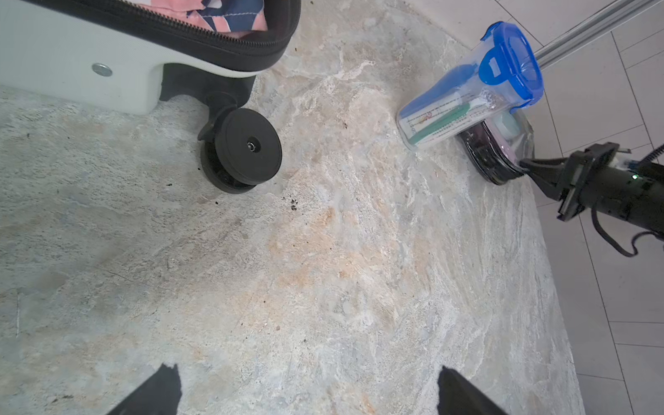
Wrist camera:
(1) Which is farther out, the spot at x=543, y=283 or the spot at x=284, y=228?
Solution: the spot at x=543, y=283
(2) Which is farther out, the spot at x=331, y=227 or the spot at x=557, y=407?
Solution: the spot at x=557, y=407
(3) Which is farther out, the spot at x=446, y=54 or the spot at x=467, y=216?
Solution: the spot at x=446, y=54
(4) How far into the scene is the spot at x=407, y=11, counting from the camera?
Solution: 50.7 cm
